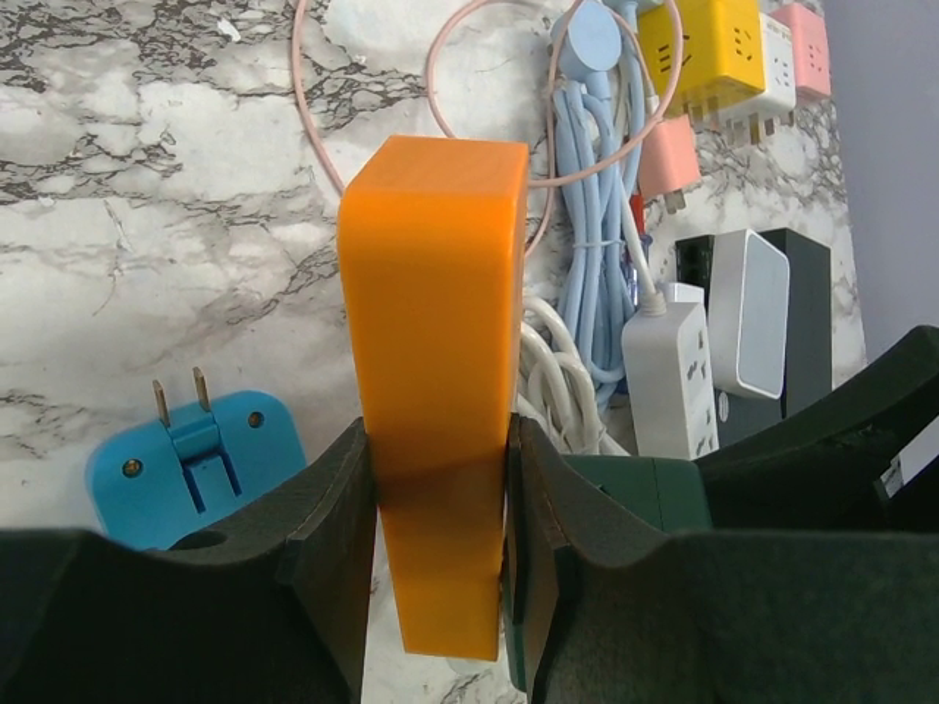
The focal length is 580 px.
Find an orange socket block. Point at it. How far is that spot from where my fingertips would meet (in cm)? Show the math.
Where the fingertips would meet: pixel (448, 432), depth ~ 14.9 cm
Orange socket block: pixel (432, 213), depth ~ 9.7 cm
Ahead = object depth - fingertip depth = 9.7 - 14.9 = -5.2 cm
Right of the fingertips ~ 0.0 cm
Down from the fingertips ~ -4.3 cm
Distance = sqrt(ahead**2 + right**2 + down**2) = sqrt((-5.2)**2 + 0.0**2 + (-4.3)**2) = 6.7 cm
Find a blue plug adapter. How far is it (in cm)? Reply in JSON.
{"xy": [170, 475], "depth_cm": 18.2}
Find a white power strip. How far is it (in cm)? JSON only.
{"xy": [666, 348], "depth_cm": 29.6}
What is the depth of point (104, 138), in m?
0.185
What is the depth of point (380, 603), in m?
0.247
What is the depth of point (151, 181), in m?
0.194
